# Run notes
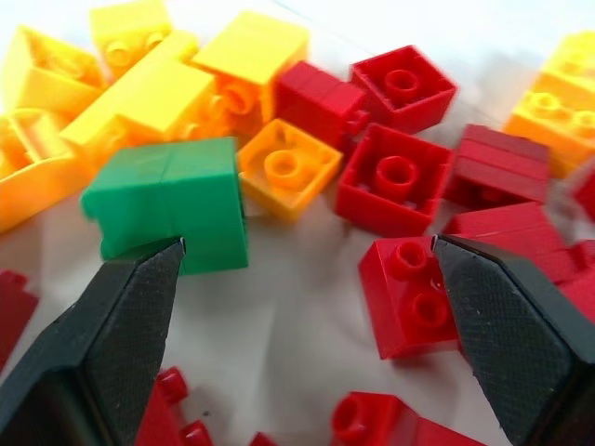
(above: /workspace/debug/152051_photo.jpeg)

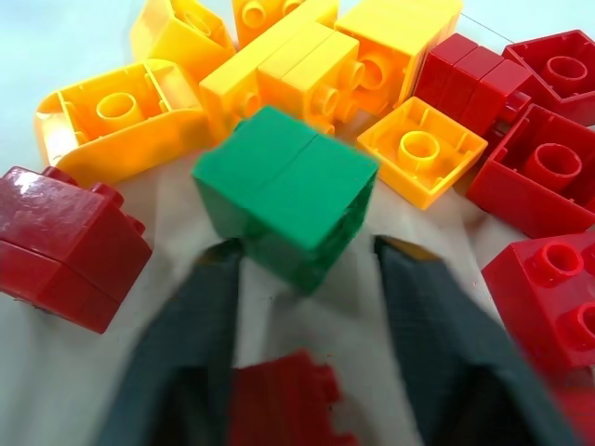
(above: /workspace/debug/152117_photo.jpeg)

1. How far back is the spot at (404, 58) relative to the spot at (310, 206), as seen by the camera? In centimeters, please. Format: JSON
{"answer_cm": 3.4}
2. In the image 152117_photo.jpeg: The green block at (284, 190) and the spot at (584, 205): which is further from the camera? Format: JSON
{"answer": "spot at (584, 205)"}
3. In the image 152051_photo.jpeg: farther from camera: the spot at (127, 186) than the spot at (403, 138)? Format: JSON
{"answer": false}
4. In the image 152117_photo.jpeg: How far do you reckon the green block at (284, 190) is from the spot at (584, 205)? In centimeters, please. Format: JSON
{"answer_cm": 9.4}
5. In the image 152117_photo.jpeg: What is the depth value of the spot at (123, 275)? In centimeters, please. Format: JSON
{"answer_cm": 10.4}
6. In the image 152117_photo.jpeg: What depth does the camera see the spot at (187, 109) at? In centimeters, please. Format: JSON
{"answer_cm": 12.0}
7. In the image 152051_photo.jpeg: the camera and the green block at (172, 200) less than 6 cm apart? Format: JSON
{"answer": false}
